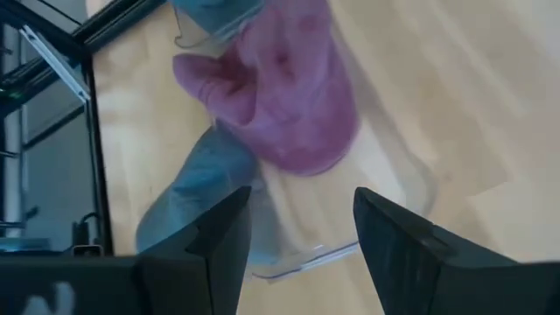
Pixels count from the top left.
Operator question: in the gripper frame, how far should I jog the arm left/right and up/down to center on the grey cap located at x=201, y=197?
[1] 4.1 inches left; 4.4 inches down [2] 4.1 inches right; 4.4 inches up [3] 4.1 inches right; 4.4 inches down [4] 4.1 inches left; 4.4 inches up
1
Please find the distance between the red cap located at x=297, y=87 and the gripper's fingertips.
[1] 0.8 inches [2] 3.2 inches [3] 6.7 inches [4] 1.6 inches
3
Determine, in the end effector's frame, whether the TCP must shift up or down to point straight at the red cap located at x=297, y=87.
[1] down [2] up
2
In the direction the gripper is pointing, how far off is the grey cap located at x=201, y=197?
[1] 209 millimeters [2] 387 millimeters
1
